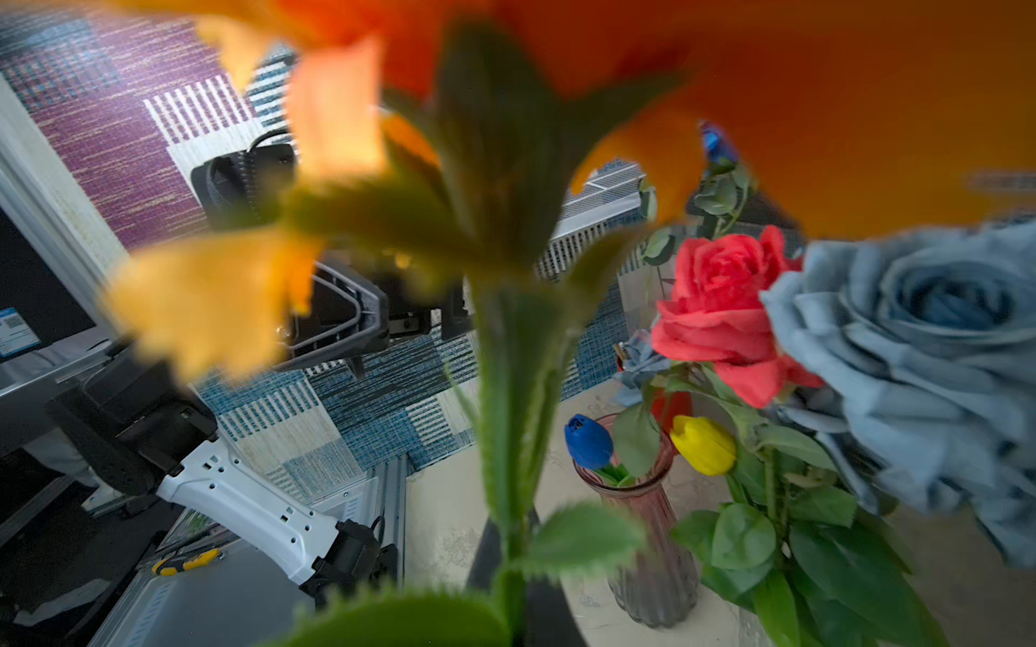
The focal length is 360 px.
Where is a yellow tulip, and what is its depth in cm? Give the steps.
Pixel: (703, 441)
Edges: (686, 459), (720, 425)
Span in the image = sqrt((720 - 686)^2 + (459 - 425)^2) = 48 px
Real span ≈ 3.2 cm
Distance = focal length * real span / span in the image = 360 * 3.2 / 48 = 24.0 cm
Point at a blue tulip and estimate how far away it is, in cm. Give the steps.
Pixel: (588, 439)
Edges: (578, 414), (599, 468)
Span in the image = sqrt((599 - 578)^2 + (468 - 414)^2) = 58 px
Real span ≈ 4.2 cm
Distance = focal length * real span / span in the image = 360 * 4.2 / 58 = 26.1 cm
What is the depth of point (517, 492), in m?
0.08
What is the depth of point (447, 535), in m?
0.61
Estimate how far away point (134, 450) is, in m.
0.37
